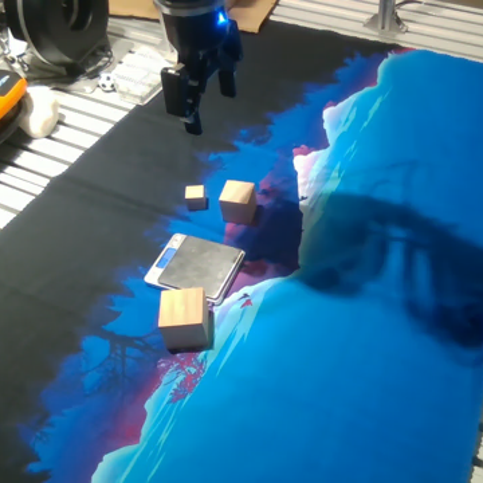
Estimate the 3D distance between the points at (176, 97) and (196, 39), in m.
0.072
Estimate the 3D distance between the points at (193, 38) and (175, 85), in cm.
5.8
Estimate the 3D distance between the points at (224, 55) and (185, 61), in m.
0.066
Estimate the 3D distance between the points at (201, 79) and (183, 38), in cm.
5.8
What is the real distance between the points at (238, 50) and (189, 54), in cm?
10.9
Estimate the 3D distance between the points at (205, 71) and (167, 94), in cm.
5.6
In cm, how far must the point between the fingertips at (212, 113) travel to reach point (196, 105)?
6.7
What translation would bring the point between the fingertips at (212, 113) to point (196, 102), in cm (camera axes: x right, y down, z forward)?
-1.1, 0.1, -6.7
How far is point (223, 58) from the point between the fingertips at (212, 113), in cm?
8.1
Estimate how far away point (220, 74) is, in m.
0.839
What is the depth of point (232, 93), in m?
0.854
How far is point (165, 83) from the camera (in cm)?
73.4
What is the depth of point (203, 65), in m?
0.754
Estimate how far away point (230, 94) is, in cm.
85.8
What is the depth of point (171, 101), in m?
0.753
